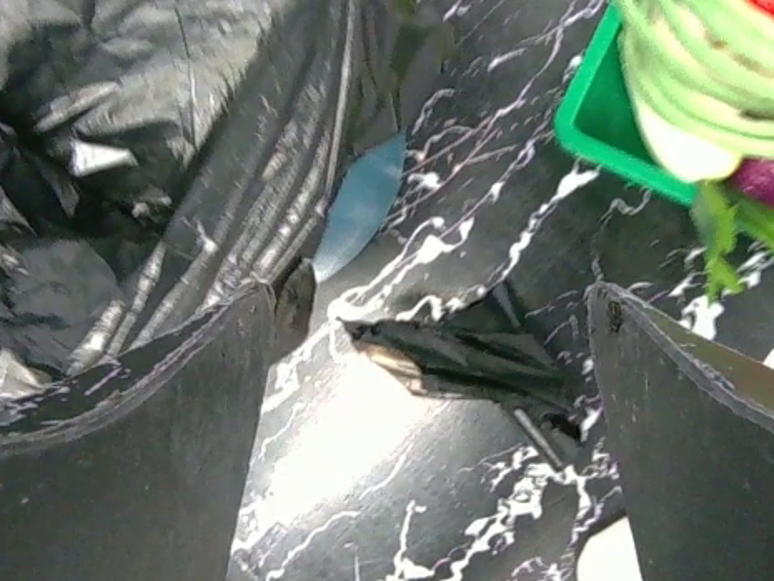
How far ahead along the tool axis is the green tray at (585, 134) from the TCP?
About 0.240 m

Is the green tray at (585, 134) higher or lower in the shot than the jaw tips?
Higher

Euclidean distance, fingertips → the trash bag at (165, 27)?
About 0.147 m

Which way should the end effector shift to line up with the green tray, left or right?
Right

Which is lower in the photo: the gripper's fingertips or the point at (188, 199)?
The gripper's fingertips

